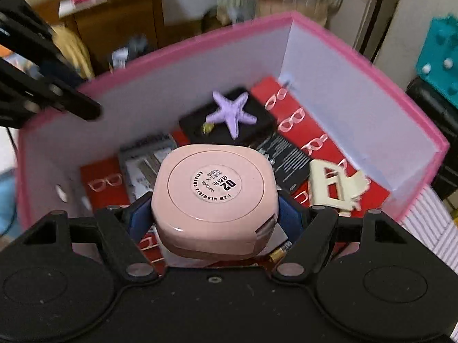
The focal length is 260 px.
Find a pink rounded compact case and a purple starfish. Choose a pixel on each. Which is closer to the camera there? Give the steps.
Pink rounded compact case: at (214, 191), depth ≈ 12.9 cm
Purple starfish: at (230, 111), depth ≈ 26.6 cm
Comparison: 12.9 < 26.6
Answer: pink rounded compact case
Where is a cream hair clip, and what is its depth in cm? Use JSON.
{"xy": [333, 186], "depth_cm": 20.2}
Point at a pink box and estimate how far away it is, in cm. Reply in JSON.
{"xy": [183, 46], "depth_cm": 21.6}
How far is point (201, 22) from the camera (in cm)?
149.8
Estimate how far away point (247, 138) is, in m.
0.261
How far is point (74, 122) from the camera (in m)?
0.203
